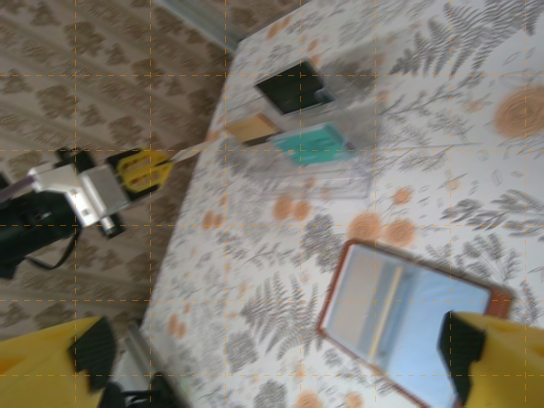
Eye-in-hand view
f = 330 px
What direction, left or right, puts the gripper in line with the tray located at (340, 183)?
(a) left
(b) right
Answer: (b)
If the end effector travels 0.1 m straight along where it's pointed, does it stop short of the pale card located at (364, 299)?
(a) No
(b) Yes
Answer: (b)
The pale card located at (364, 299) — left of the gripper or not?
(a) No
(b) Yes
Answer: (a)
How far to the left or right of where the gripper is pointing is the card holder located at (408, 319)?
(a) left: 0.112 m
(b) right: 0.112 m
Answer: (b)
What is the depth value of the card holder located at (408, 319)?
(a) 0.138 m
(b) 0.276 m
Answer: (b)
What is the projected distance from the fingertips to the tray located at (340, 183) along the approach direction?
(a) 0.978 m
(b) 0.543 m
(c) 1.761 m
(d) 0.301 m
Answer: (d)
